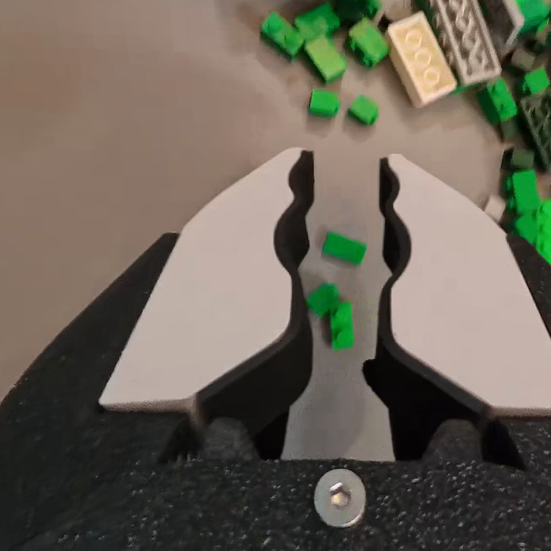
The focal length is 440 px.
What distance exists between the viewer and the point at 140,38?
163 mm

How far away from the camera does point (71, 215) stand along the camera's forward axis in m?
0.169

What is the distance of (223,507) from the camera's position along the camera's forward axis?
0.056 meters

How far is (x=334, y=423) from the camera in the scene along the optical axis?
0.179m

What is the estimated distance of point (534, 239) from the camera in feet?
0.551

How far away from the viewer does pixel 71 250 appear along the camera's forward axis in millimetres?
170

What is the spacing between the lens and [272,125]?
0.167 meters

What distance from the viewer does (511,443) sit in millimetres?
60

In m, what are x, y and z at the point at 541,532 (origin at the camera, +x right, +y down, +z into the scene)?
(0.029, 0.026, 0.049)

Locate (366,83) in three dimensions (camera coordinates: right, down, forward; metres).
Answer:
(0.037, -0.079, 0.166)

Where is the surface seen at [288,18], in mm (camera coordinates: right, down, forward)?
(5, -104, 163)

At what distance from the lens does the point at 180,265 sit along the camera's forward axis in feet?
0.296
